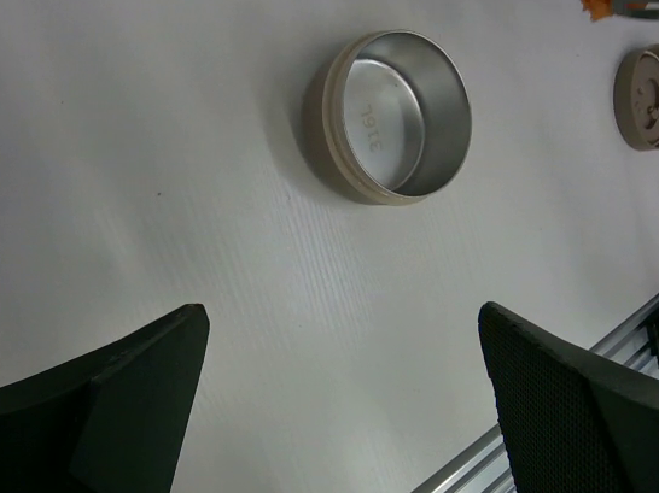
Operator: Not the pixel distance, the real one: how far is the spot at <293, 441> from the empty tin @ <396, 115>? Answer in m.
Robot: 0.255 m
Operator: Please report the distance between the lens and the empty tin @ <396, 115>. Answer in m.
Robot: 0.363 m
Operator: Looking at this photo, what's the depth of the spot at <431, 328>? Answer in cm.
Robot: 39.5 cm
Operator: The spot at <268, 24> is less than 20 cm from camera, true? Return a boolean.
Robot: False
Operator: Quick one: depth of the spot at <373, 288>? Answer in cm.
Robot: 36.4 cm
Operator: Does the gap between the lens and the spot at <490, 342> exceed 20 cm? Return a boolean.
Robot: False
